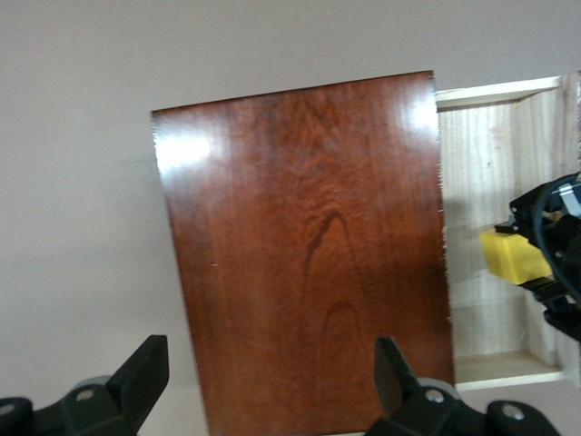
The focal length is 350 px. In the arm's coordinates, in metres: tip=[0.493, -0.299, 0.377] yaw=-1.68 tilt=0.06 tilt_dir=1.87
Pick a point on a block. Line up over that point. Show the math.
Block: pixel (514, 256)
Going straight down, the gripper lands at: (292, 267)
Offset right in the image ~ 0.208 m
Offset up in the image ~ 0.007 m
Image right, in the arm's axes = (cos(yaw), sin(yaw)) = (cos(-1.68), sin(-1.68)) = (-0.109, -0.994)
Image up, in the arm's axes = (-sin(yaw), cos(yaw)) = (0.994, -0.109)
Move = offset right * image right + offset up * image up = 0.208 * (-0.109, -0.994) + 0.007 * (0.994, -0.109) = (-0.016, -0.208) m
New position = tip + move = (0.493, -0.299) + (-0.016, -0.208) = (0.477, -0.507) m
Distance to move = sqrt((-0.016)**2 + (-0.208)**2) = 0.209 m
Lined up already (within 0.02 m)? 0.209 >= 0.02, so no
